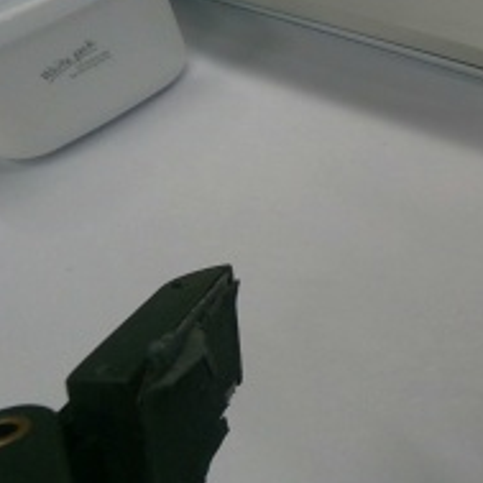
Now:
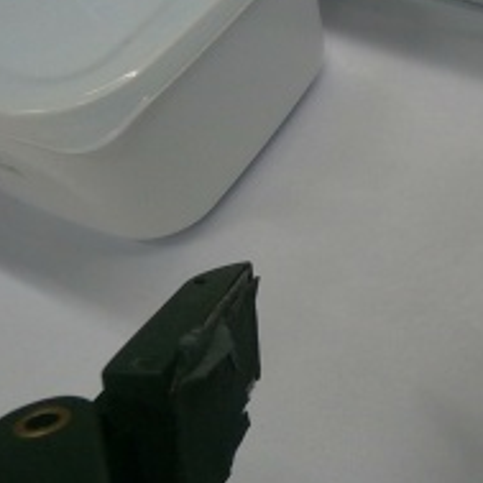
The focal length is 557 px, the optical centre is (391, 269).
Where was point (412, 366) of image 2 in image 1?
[448, 444]
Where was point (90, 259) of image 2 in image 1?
hidden
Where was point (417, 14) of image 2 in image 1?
[449, 94]
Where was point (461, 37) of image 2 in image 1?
out of view
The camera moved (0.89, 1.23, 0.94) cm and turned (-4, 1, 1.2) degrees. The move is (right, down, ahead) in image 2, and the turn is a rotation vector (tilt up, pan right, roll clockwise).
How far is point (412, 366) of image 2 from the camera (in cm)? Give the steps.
Match in image 1: (448, 444)
Lens distortion: small
With the camera's turn undone = (448, 444) rotated by (4, -1, -1.2) degrees = (440, 401)
Shift in y = 401 - 366 = 35 px
Pixels from centre = 401 - 269 = 132 px
Depth = (focal length * move down - pixels from centre * move ahead) / shift = (557 * 1.23 - 132 * 0.94) / 35 = (685.11 - 124.08) / 35 = 561.03 / 35 = 16.0 cm
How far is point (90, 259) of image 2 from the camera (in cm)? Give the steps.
Match in image 1: hidden, so can't triangulate
Depth by eye: about 18.5 cm
